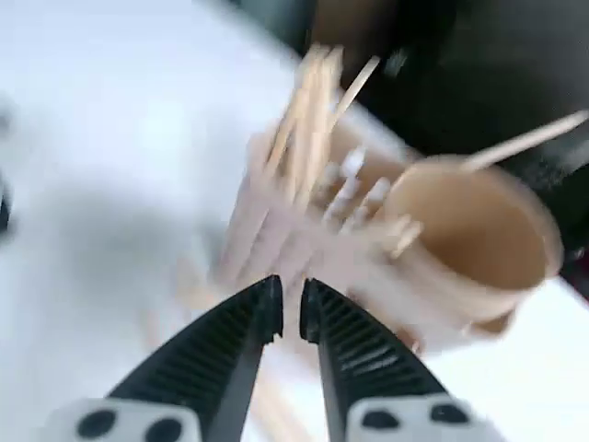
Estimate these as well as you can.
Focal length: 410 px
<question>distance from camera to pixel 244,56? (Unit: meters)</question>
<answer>around 0.484 meters</answer>
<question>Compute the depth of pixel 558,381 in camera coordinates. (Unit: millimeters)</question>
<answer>around 366 millimeters</answer>
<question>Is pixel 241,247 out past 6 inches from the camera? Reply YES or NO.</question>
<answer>YES</answer>
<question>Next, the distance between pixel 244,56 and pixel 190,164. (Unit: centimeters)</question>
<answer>around 18.0 centimeters</answer>
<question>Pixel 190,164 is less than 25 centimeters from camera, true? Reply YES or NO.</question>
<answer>NO</answer>
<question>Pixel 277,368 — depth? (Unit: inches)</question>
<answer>around 11.8 inches</answer>
